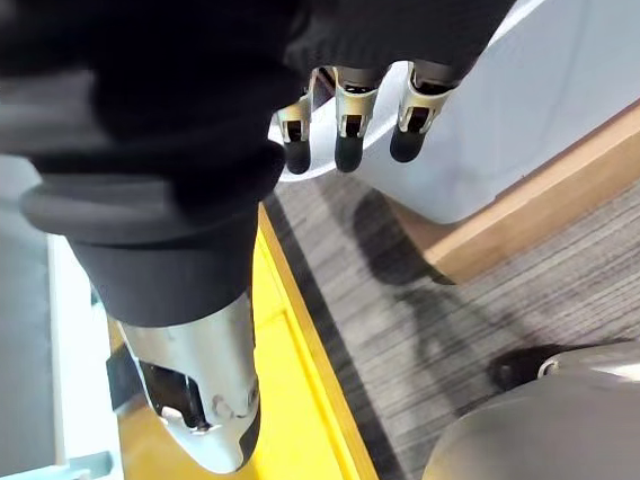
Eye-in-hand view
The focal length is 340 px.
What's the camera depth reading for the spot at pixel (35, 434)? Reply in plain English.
That's 79.6 centimetres.
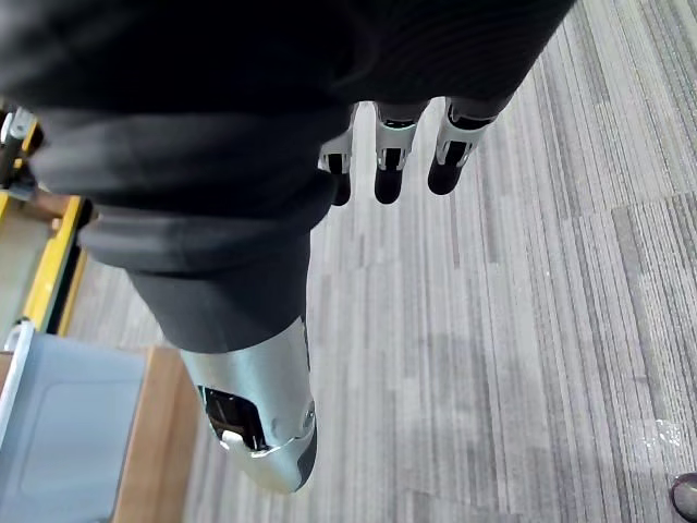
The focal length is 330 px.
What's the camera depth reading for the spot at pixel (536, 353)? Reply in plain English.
That's 54.4 centimetres.
